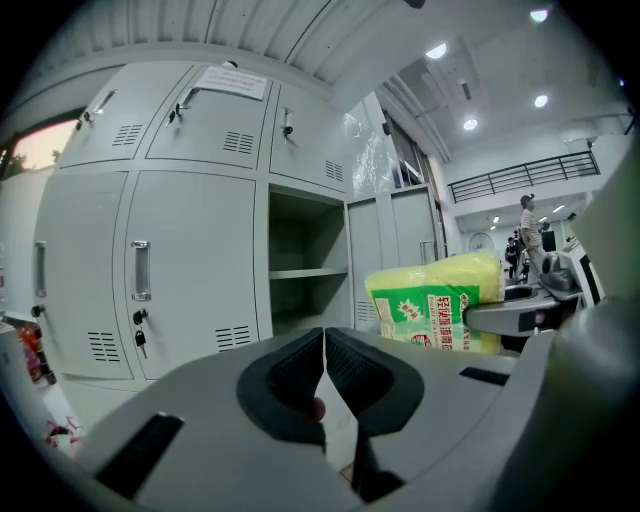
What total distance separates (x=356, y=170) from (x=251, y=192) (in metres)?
0.477

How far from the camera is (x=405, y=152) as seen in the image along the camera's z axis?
10.604 feet

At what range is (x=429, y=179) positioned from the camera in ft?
13.551

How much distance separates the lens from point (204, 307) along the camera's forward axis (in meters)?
0.231

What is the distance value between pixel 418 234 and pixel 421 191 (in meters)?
0.118

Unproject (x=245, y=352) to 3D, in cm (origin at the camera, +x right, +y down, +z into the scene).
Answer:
(-4.1, 5.2, 6.8)

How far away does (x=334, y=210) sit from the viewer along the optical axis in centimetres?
55.5

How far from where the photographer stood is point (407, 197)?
36.7cm

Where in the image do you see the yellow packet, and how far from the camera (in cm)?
(436, 299), 14.3 cm

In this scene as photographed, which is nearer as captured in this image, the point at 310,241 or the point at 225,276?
the point at 225,276

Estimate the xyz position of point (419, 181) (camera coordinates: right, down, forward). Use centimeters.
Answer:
(236.9, -179.6, 306.1)

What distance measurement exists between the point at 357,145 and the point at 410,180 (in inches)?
112.15

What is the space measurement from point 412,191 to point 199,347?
1.992 ft

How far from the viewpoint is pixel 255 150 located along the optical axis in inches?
11.91

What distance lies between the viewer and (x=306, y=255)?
76.9cm

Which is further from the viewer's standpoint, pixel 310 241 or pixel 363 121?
pixel 363 121

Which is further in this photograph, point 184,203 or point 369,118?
point 369,118

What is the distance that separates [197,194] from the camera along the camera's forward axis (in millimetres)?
233
